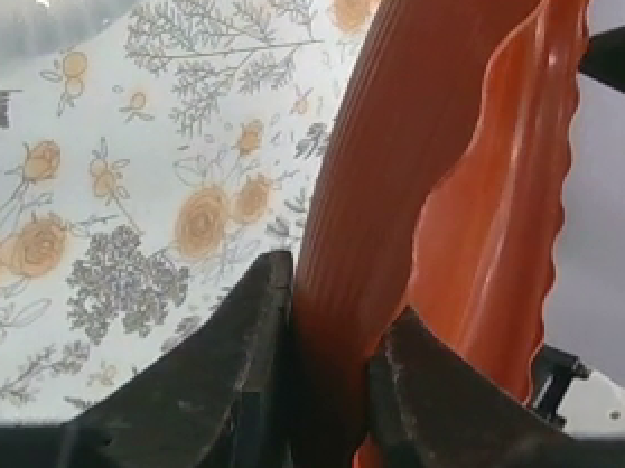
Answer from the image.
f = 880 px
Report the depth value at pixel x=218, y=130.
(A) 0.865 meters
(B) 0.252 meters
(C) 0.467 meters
(C) 0.467 meters
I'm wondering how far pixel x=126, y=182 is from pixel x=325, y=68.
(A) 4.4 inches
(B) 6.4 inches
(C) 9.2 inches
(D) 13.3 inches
(B) 6.4 inches
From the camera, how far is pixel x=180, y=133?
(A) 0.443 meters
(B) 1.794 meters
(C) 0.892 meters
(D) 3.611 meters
(A) 0.443 meters
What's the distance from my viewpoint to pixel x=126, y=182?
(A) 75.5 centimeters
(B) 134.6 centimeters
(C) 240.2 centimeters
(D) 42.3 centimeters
(D) 42.3 centimeters
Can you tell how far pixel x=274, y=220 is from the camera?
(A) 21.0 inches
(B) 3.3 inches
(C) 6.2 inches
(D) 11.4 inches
(A) 21.0 inches
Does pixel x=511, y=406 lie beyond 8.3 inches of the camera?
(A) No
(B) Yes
(A) No
